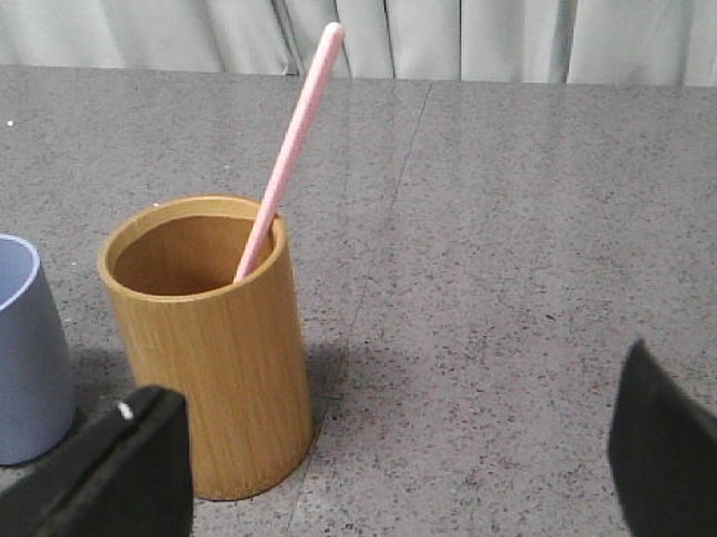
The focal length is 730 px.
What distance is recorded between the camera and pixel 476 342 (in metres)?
0.450

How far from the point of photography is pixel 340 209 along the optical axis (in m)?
0.578

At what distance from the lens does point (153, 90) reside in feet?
2.558

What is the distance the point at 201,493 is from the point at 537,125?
1.483 feet

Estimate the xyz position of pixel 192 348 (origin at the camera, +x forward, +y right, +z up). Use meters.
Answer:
(0.311, -0.069, -0.033)

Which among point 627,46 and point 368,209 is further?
point 627,46

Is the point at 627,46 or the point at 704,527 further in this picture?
the point at 627,46

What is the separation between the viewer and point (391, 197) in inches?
23.11

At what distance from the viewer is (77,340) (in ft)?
1.559

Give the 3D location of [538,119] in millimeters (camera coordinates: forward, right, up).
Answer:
(676, 170, 141)

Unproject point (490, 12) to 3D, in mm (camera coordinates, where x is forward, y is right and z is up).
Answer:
(704, 129, 252)

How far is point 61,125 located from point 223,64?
187 mm

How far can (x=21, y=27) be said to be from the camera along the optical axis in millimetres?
836

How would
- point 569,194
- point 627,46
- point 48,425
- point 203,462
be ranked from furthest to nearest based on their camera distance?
point 627,46, point 569,194, point 48,425, point 203,462

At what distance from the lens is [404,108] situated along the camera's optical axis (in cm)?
71.0

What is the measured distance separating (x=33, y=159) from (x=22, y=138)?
4.9cm

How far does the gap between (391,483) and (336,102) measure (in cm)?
45.3

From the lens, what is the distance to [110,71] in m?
0.828

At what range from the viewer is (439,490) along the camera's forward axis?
0.370 m

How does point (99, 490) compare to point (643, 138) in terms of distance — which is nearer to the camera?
point (99, 490)

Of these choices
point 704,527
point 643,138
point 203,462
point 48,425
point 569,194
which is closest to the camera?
point 704,527

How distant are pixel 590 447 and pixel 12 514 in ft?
1.140

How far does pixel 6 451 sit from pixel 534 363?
291 millimetres
